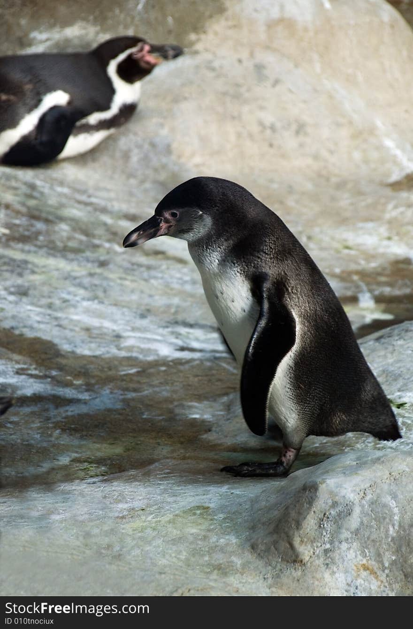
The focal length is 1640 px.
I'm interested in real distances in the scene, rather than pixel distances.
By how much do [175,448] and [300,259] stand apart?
101 cm

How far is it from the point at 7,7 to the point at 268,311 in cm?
1115

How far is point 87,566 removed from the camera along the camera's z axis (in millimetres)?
4027

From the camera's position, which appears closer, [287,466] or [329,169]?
[287,466]

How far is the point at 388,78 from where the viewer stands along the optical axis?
55.2 feet

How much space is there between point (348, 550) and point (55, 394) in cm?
355

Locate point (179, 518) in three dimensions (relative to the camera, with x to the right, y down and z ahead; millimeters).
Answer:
(-77, 573, 4605)

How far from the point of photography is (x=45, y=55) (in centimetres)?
1362

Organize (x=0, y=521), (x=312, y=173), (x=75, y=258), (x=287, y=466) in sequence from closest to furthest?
(x=0, y=521)
(x=287, y=466)
(x=75, y=258)
(x=312, y=173)

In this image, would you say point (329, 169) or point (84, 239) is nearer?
point (84, 239)

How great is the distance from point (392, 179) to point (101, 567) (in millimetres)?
11077

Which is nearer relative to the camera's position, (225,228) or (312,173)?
(225,228)

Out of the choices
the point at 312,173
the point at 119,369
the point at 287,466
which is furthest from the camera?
the point at 312,173

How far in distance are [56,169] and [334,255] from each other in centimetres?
278

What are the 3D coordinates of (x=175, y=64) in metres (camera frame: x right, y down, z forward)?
(-0.29, -2.40, 15.67)

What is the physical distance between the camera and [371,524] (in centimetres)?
402

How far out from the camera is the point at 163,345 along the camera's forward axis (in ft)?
28.8

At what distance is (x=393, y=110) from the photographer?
54.0ft

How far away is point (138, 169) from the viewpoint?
13891 millimetres

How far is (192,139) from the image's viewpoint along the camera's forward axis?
47.0 feet

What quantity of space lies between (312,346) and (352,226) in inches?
289

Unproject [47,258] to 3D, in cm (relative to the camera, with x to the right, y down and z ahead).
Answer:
(-102, -36, 1045)

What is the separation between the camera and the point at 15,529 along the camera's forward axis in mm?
4383
